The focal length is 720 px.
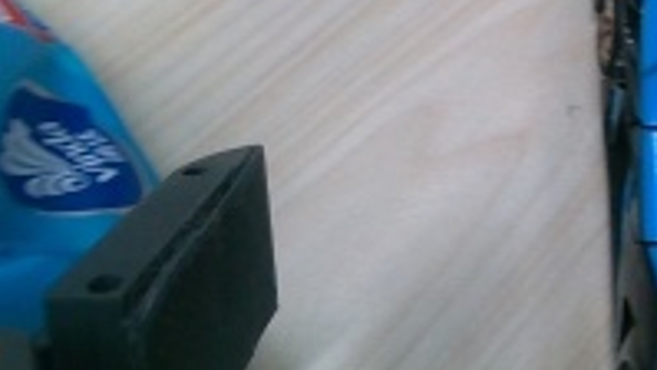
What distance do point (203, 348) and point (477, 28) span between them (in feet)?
0.411

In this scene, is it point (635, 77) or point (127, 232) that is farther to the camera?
point (635, 77)

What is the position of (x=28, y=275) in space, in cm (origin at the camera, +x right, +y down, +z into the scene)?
(-4.3, 1.3, 11.5)

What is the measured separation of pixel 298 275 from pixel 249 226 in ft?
0.241

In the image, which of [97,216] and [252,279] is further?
[97,216]

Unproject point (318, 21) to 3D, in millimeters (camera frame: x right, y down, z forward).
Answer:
(-2, -42, 186)

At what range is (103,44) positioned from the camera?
191 millimetres

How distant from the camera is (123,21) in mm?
193

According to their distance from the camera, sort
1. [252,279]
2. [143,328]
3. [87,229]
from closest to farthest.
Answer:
[143,328]
[252,279]
[87,229]

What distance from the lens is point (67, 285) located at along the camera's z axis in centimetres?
7.0

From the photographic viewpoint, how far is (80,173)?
14.7 centimetres

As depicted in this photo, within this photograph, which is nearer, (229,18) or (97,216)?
(97,216)

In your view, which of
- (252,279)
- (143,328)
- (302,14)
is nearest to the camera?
(143,328)

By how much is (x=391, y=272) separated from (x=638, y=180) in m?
0.058

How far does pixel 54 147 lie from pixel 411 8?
0.090 meters

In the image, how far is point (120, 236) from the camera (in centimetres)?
7.8

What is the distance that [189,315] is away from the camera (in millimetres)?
76

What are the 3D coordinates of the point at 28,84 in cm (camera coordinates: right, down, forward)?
(-5.9, -2.0, 15.4)

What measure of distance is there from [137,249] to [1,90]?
0.080m

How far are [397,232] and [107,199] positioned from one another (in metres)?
0.061

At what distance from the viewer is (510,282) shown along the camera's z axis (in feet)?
0.513

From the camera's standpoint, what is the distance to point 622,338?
0.141m

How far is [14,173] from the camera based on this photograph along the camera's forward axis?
14.0 cm
